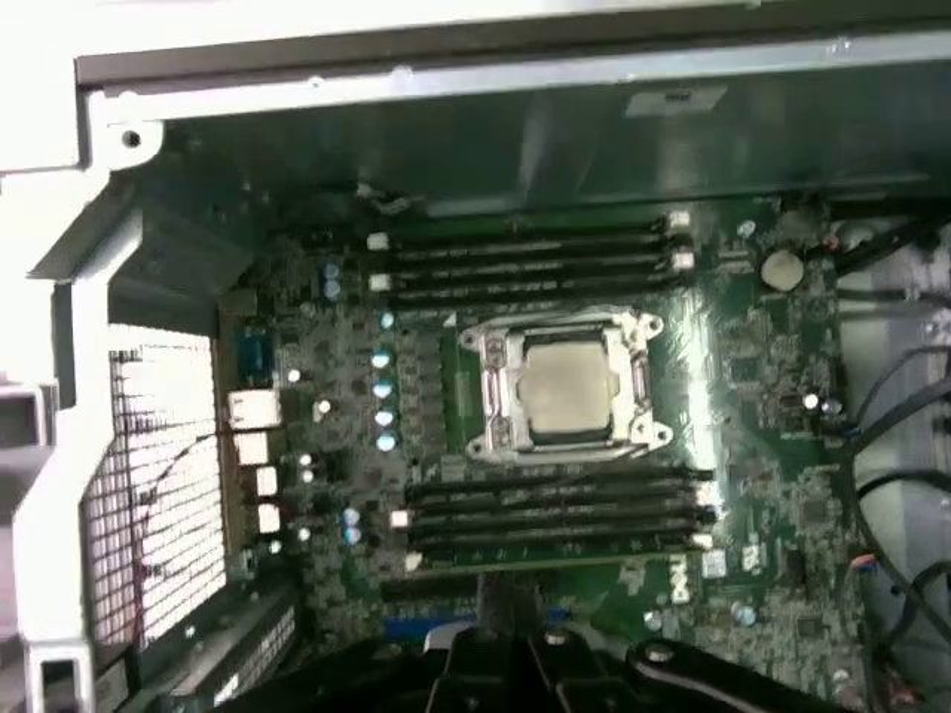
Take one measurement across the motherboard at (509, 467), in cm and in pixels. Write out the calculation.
True size ≈ 28.4 cm
Edge pixels: (282, 481), (835, 449)
Apparent size = √((835 − 282)² + (481 − 449)²) = 554 px
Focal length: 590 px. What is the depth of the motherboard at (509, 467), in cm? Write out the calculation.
Depth = focal length × true size / apparent size = 590 × 28.4 / 554 = 30.2 cm
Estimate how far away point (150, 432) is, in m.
0.210
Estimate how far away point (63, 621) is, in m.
0.150
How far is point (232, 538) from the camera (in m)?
0.270
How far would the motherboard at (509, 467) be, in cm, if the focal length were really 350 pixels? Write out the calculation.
Depth = focal length × true size / apparent size = 350 × 28.4 / 554 = 17.9 cm
